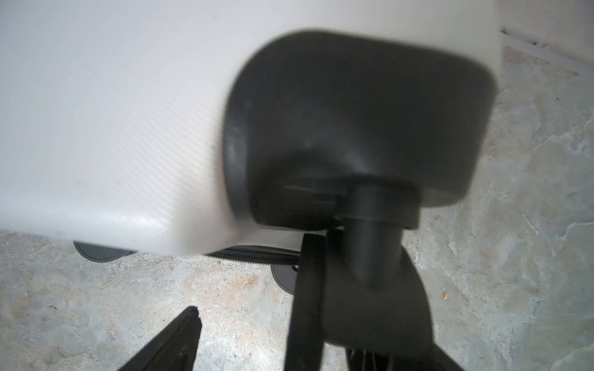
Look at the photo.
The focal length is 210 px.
<question>Guess how far the spot at pixel (117, 288) is from the lens. A rough figure will do.</question>
<answer>Maybe 26 cm.</answer>
<question>Along the viewing direction, how far away is the spot at pixel (133, 272)? A rough figure will do.</question>
<answer>Close to 26 cm.</answer>
<question>Am I right that the spot at pixel (157, 108) is closer to the camera than the spot at pixel (276, 355), or not? Return a boolean.</question>
<answer>True</answer>
<question>Along the viewing direction, how far away is the spot at pixel (72, 288)? A rough figure will do.</question>
<answer>About 26 cm.</answer>
<question>Could you check if the spot at pixel (41, 242) is closer to the camera than 20 cm? Return a boolean.</question>
<answer>False</answer>
<question>I'd like the distance from the camera to the spot at pixel (198, 334). A rough figure will do.</question>
<answer>Maybe 9 cm.</answer>
<question>Measure how far the spot at pixel (72, 288) and the spot at pixel (157, 108) are from each other. A rough figure will do.</question>
<answer>Best guess: 34 cm.</answer>
